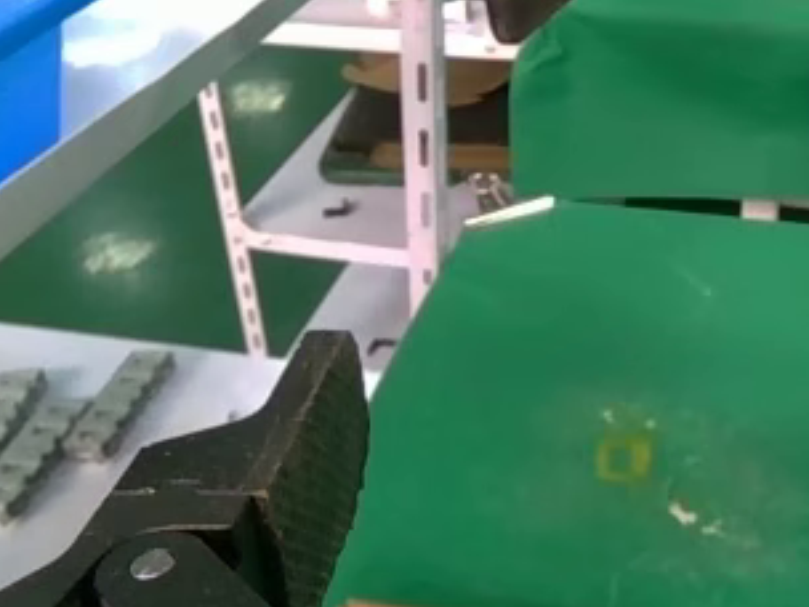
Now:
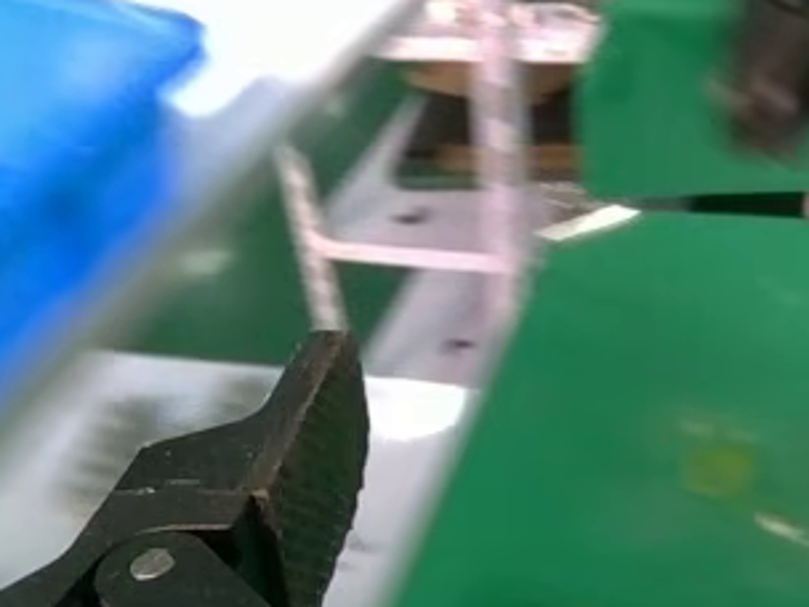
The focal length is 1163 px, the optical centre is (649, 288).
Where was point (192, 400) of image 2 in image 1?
[98, 376]
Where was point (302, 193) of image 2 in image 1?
[228, 180]
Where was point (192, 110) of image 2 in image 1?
[101, 60]
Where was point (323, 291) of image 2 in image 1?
[246, 281]
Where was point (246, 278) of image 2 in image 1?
[168, 264]
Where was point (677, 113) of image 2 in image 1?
[610, 114]
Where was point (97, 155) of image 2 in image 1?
out of view
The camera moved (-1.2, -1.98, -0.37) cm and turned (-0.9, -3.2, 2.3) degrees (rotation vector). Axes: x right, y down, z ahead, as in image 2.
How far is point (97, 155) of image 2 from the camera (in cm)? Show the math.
Same point in image 1: out of view, so can't triangulate
Depth ≈ 33.3 cm
